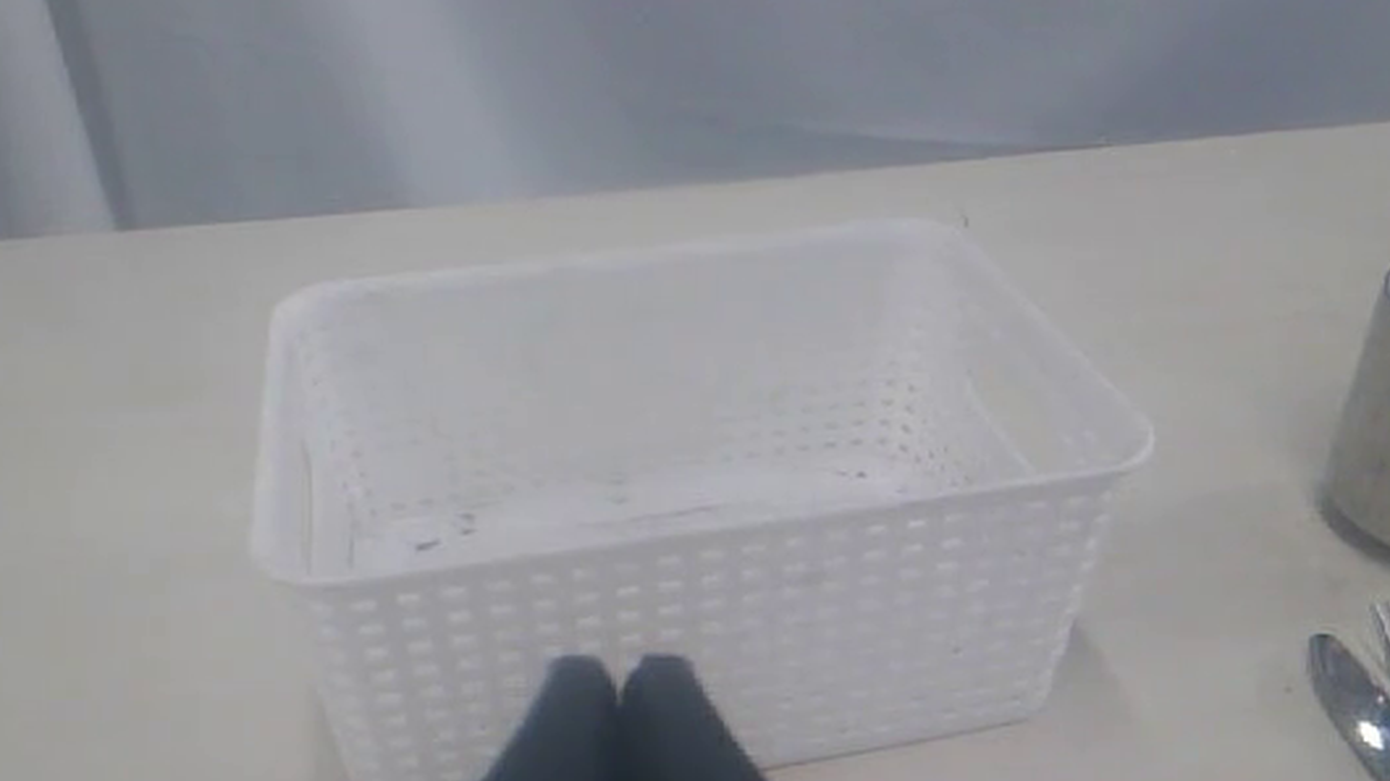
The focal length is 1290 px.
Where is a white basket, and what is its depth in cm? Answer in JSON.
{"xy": [685, 622], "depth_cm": 30.7}
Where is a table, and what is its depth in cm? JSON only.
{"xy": [32, 651], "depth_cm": 40.7}
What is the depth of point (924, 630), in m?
0.323
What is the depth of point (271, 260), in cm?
64.0
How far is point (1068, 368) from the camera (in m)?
0.350
